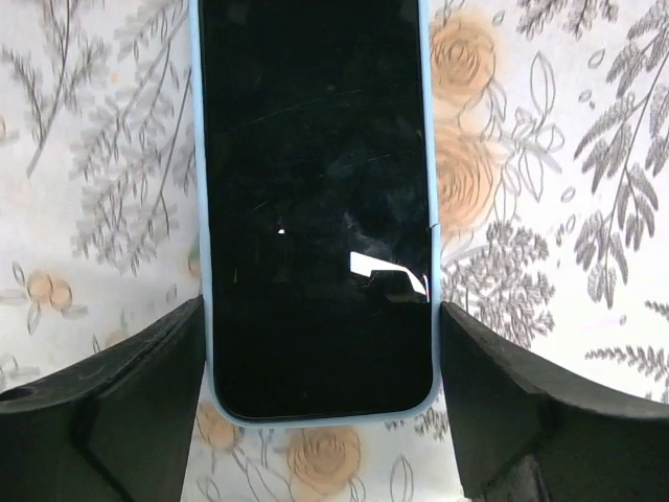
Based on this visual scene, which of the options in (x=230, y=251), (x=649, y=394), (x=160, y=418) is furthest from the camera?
(x=649, y=394)

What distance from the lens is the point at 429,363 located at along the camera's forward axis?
14.3cm

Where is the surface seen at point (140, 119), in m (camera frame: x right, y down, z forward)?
(-0.068, -0.046, 0.157)

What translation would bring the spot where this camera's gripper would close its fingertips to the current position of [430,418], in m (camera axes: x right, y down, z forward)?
(0.037, 0.040, 0.012)

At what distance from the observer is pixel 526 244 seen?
0.520 ft

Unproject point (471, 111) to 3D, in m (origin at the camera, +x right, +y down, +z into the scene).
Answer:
(0.048, -0.049, 0.156)

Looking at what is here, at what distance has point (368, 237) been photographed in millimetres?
143

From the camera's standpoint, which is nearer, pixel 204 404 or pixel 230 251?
pixel 230 251

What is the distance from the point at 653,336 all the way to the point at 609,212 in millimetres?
47

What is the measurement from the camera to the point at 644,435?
0.048m

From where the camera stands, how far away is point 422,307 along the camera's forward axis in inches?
5.64

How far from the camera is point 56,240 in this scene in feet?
0.521

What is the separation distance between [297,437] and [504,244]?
0.333 feet

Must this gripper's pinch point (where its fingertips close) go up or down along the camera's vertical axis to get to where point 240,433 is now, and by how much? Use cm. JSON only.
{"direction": "down", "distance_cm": 4.6}

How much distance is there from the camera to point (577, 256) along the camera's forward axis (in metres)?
0.159

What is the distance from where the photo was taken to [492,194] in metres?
0.158

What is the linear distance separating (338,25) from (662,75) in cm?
11.4

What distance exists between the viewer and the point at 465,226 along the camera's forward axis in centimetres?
15.8

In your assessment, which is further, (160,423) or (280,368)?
(280,368)

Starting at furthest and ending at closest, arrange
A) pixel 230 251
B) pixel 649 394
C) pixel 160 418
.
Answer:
1. pixel 649 394
2. pixel 230 251
3. pixel 160 418

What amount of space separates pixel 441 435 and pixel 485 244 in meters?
0.071

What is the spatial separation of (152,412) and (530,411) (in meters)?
0.073

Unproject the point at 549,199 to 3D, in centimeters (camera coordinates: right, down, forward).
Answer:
(7.5, -1.8, 15.8)

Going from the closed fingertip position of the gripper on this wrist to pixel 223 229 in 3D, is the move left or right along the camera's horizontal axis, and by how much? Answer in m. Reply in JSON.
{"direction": "left", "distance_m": 0.032}

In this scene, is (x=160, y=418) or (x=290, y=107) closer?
(x=160, y=418)

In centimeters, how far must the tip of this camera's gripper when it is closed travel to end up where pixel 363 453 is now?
5.6

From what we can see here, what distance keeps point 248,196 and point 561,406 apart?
4.11 inches
